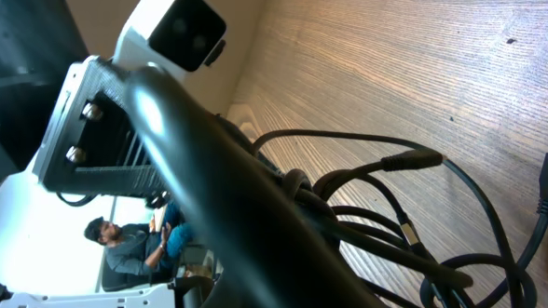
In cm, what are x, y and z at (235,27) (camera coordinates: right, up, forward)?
(-10.3, 33.3, 78.3)

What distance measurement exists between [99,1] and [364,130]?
67.3 cm

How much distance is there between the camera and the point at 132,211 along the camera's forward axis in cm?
260.6

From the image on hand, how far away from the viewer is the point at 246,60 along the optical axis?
0.812 metres

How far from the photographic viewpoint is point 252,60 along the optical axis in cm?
76.8

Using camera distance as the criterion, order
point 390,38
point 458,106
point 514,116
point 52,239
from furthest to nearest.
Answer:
point 52,239
point 390,38
point 458,106
point 514,116

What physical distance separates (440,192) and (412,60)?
5.74 inches

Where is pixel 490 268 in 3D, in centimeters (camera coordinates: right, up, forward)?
(16.5, -8.7, 23.7)

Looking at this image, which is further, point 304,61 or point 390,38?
point 304,61

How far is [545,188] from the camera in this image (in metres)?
0.212

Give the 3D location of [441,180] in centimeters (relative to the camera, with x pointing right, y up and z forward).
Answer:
(15.2, -2.5, 28.1)

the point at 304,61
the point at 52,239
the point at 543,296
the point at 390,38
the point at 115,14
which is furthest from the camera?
the point at 52,239

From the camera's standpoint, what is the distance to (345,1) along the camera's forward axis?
1.498 ft

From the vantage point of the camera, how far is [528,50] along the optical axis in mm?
237

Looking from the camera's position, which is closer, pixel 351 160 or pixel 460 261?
pixel 460 261

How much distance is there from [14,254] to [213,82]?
2684mm

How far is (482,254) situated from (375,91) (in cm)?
20.8

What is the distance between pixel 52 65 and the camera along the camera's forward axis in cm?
19.9

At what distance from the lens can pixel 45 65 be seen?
0.197 meters

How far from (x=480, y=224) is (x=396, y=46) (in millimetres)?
212

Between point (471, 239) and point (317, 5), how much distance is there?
44.0 centimetres

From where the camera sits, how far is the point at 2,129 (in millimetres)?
196

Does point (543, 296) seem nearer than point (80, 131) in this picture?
No
